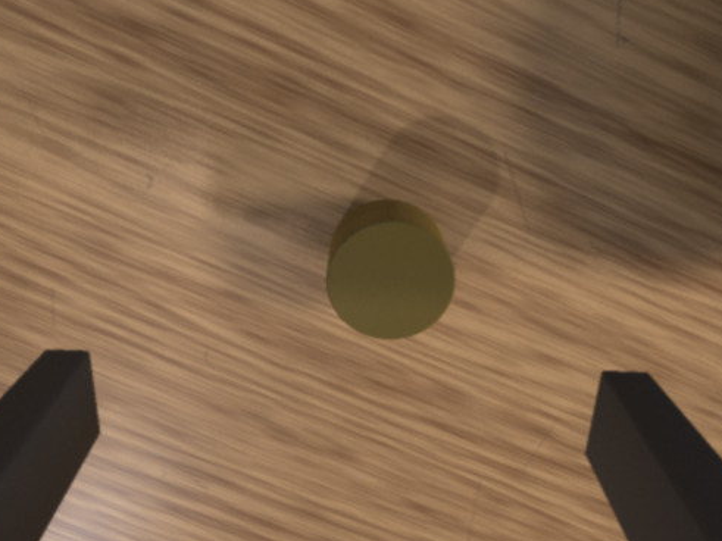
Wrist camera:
How far away does pixel [165, 268] sit from the point where this was shot? Answer in a sentence. -> The camera sees pixel [165, 268] at a depth of 183 millimetres.
What distance separates the cylinder at [388, 271] from the camera? Answer in a sentence. -> The estimated depth of the cylinder at [388, 271] from the camera is 162 millimetres.
Let me know the depth of pixel [459, 310]. Answer in a sentence. -> The camera is separated from pixel [459, 310] by 189 millimetres.
Work out which of pixel [365, 321] and pixel [656, 363] is closer to the camera. Answer in a sentence. -> In the depth comparison of pixel [365, 321] and pixel [656, 363], the closer one is pixel [365, 321].
Tell me the distance from the camera to pixel [409, 360]. Answer in a sentence. -> From the lens, pixel [409, 360] is about 195 millimetres away.
How much distance separates the camera from pixel [681, 319]? Answer in a sentence. -> The z-distance from the camera to pixel [681, 319] is 190 millimetres.
Please give distance of pixel [681, 319] from pixel [128, 382]. Answer in a sentence. -> Taking depth into account, pixel [681, 319] and pixel [128, 382] are 165 millimetres apart.
Tell me if pixel [128, 382] is beyond 280 millimetres from the camera. True or false? -> False.
